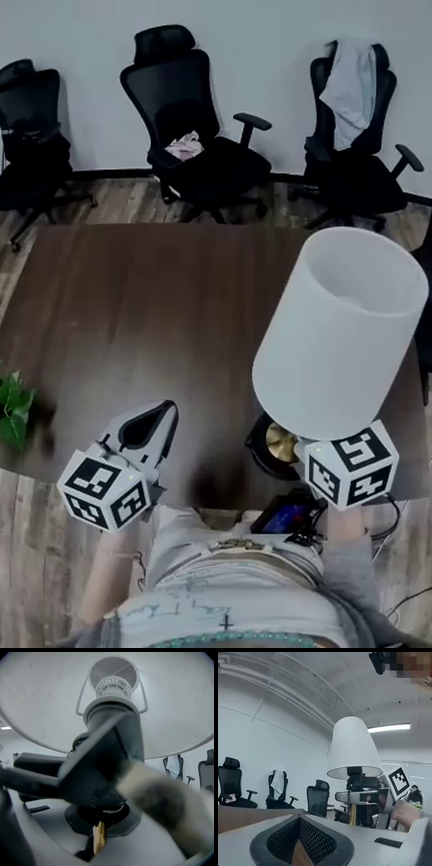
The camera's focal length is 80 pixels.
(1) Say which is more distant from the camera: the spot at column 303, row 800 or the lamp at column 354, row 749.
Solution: spot at column 303, row 800
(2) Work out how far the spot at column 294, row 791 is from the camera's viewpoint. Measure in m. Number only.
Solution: 1.97
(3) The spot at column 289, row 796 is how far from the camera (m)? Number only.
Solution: 1.66
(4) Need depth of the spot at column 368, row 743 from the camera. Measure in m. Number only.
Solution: 0.23
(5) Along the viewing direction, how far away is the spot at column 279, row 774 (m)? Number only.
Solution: 1.64
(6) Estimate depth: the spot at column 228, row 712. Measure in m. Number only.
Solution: 0.94
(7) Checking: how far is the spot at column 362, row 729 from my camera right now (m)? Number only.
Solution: 0.26
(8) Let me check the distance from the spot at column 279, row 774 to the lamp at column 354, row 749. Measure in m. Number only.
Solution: 1.80
